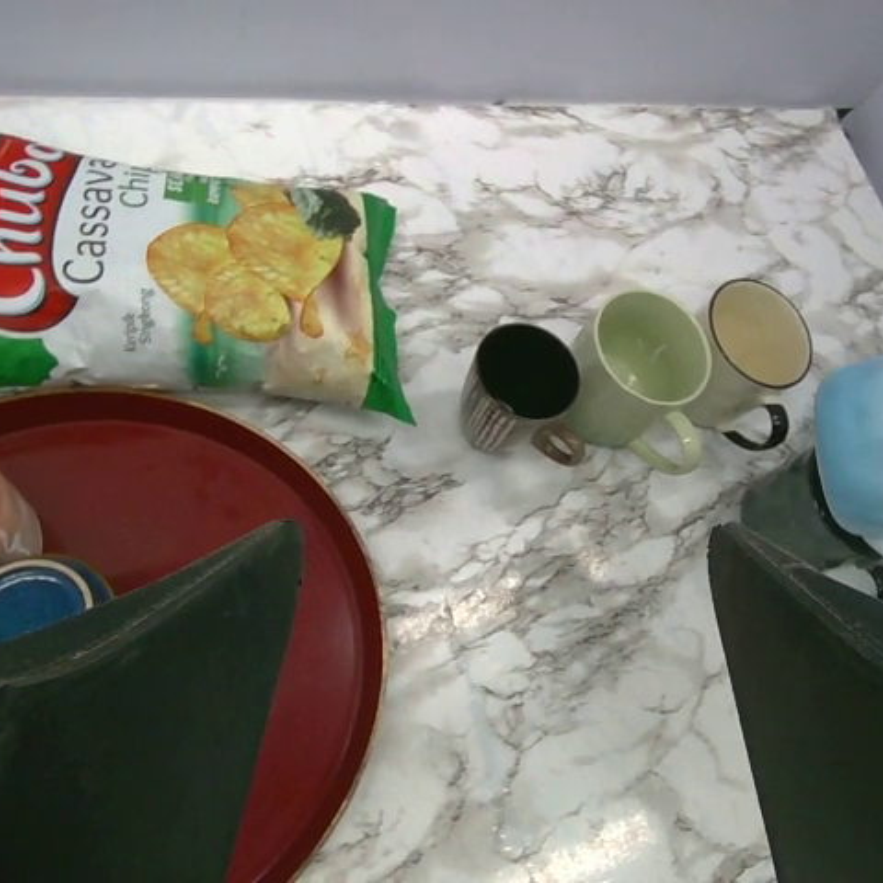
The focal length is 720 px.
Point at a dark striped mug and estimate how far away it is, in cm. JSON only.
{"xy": [523, 376], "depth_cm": 48.0}
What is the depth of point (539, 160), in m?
0.623
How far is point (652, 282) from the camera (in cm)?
61.7
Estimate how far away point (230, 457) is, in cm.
43.8
